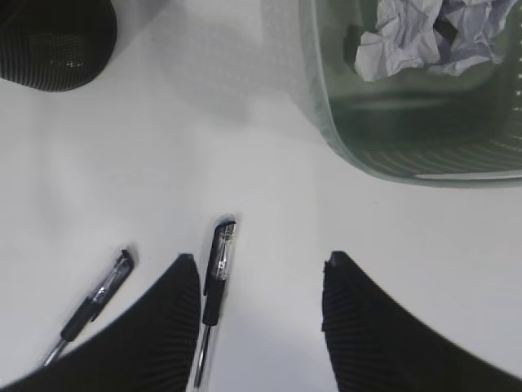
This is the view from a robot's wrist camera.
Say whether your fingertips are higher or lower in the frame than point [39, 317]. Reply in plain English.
The fingertips are higher in the frame.

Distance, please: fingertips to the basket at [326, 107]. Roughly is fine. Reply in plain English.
The gap is 73 millimeters.

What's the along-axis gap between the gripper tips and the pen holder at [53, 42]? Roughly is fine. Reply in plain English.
92 millimeters from the fingertips.

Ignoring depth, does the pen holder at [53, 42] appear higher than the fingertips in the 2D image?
Yes.

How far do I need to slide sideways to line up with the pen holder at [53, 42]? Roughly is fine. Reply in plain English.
Close to 89 millimeters to the left.

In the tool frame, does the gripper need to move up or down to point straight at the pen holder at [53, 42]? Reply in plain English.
Move up.

